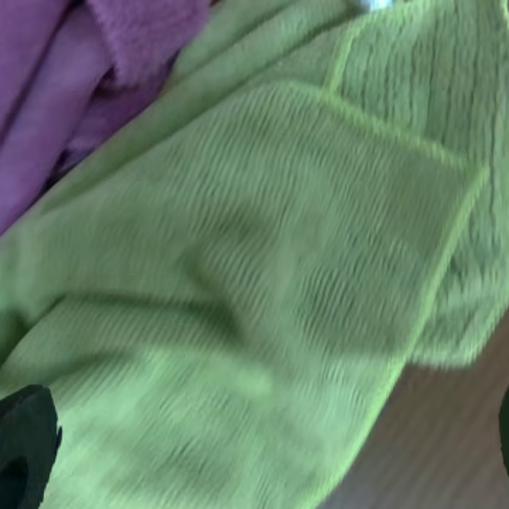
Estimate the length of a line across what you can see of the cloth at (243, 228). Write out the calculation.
Real size ≈ 12.0 cm
Edge pixels: (132, 123), (397, 375)
Apparent size = √((397 - 132)² + (375 - 123)²) = 366 px
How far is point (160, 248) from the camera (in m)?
0.131
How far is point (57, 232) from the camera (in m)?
0.134
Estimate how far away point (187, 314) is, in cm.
13.7
